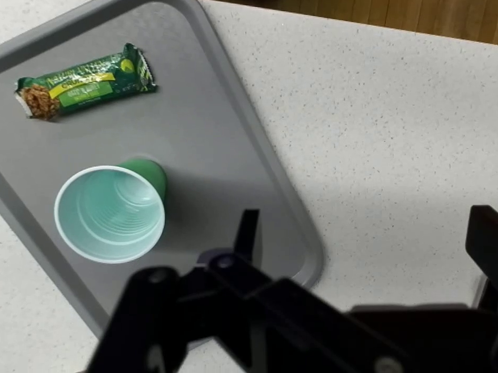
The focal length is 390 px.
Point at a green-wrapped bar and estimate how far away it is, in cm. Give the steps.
Location: (86, 83)
Endpoints: (21, 106), (148, 64)
Size in the image = sqrt((148 - 21)^2 + (106 - 64)^2) = 134 px
Real size ≈ 13.4 cm
Distance from the camera = focal length * real size / size in the image = 390 * 13.4 / 134 = 39.0 cm
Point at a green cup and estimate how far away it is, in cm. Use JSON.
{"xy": [110, 215], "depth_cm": 39.7}
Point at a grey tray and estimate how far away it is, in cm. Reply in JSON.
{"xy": [199, 131], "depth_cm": 45.0}
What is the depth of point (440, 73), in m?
0.47
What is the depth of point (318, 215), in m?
0.50
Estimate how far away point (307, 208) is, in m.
0.50
